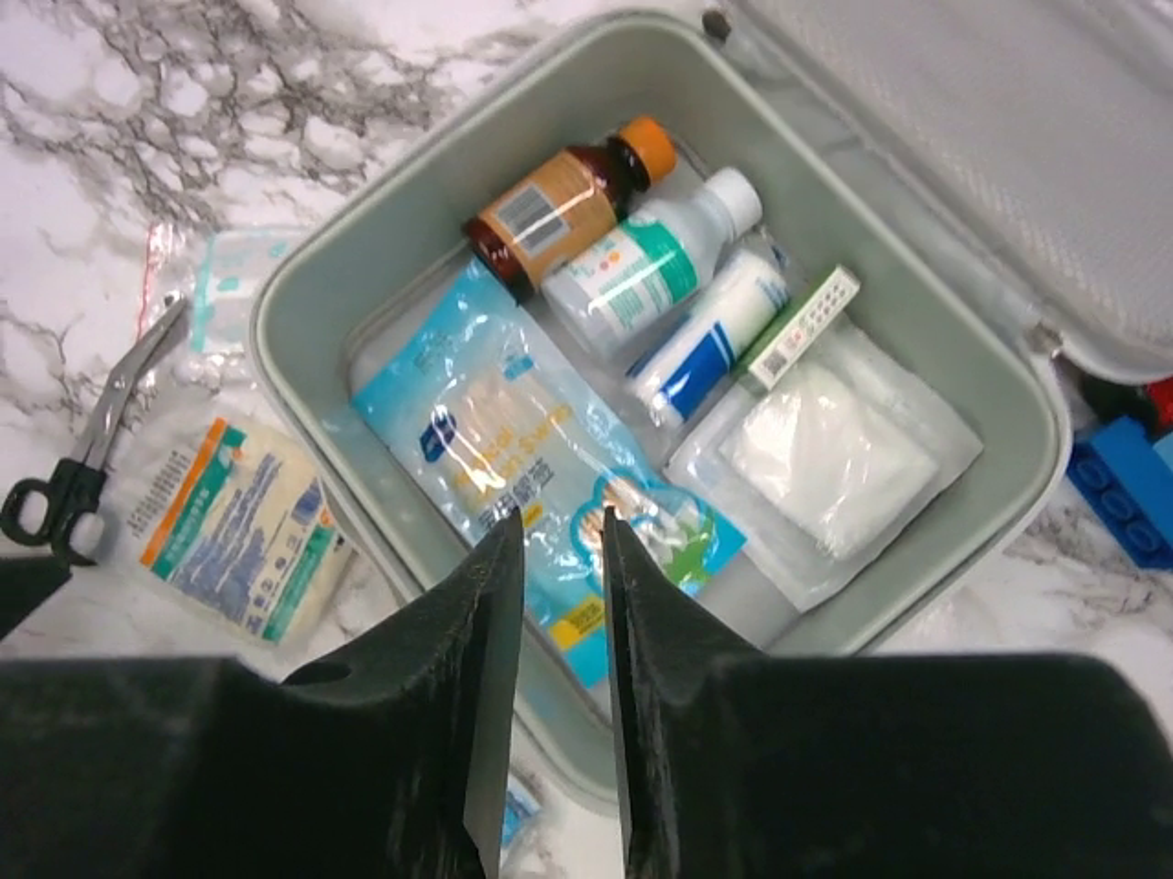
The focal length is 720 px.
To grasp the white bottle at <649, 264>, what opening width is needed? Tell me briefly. Around 4.2 cm, I'd say.
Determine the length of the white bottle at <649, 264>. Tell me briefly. Approximately 10.2 cm.
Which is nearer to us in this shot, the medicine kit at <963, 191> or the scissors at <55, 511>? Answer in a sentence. That's the medicine kit.
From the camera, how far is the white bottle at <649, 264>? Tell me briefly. 30.2 cm or so.
